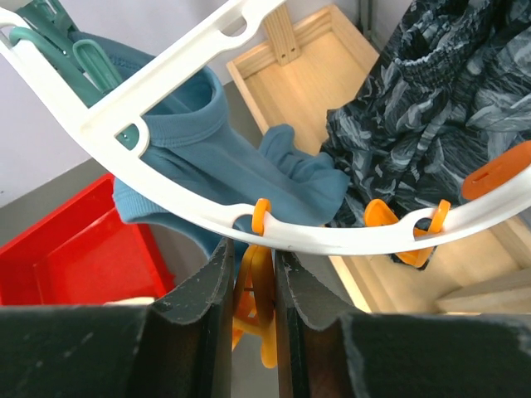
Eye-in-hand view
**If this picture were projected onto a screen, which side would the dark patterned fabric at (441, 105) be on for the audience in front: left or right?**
right

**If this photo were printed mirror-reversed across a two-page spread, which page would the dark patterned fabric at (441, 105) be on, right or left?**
left

